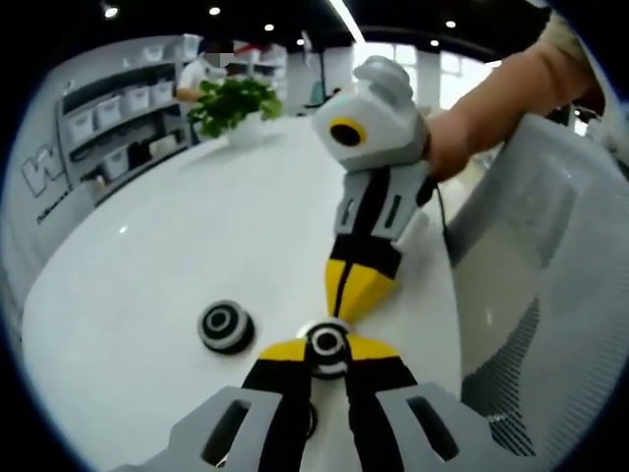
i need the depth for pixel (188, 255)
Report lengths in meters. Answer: approximately 0.226m
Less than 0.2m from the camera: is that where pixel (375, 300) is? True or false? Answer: true
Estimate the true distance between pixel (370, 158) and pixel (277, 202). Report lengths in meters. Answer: approximately 0.191m
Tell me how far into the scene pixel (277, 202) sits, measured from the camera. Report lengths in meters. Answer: approximately 0.310m
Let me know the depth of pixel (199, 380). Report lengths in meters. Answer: approximately 0.112m
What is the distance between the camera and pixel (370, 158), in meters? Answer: approximately 0.150m
